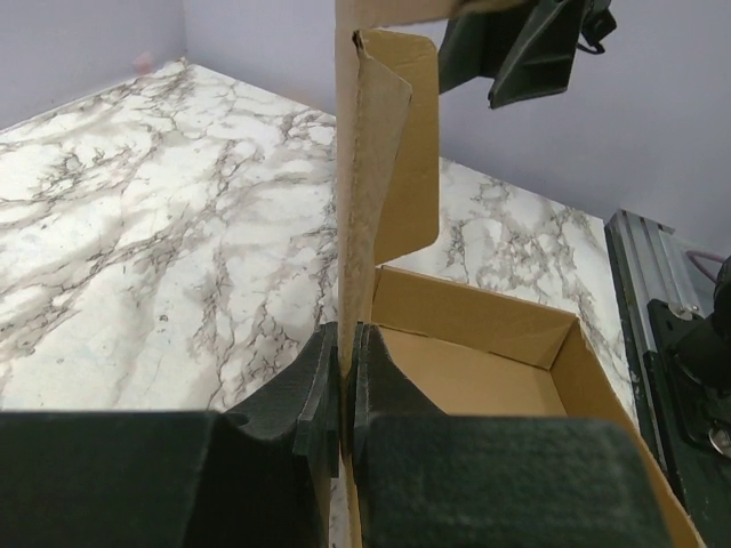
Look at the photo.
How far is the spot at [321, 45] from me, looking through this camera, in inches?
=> 26.4 inches
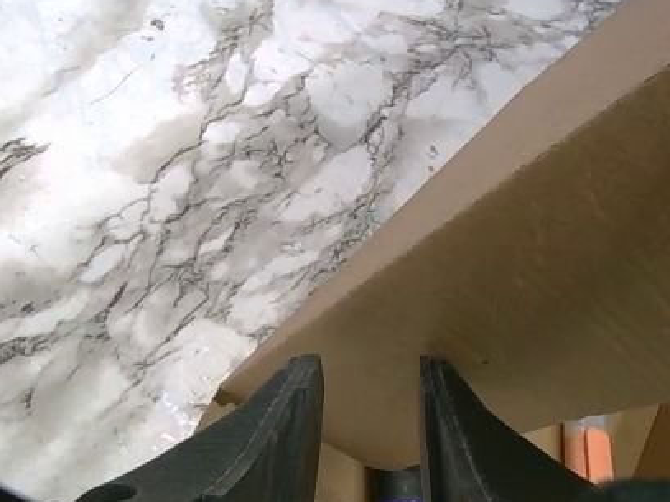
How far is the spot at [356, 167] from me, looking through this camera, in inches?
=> 14.3 inches
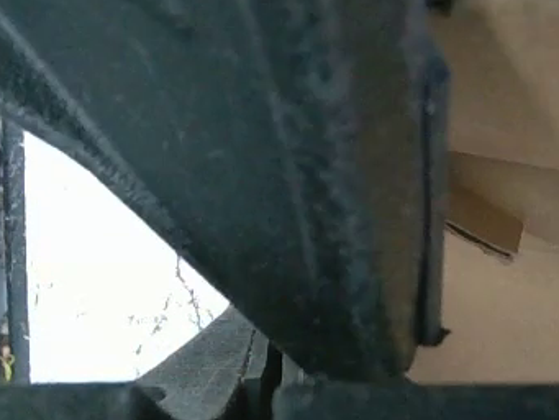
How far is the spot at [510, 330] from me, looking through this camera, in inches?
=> 6.1 inches
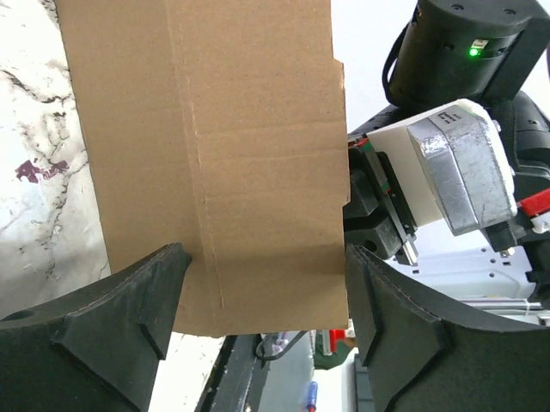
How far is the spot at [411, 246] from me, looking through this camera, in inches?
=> 7.5 inches
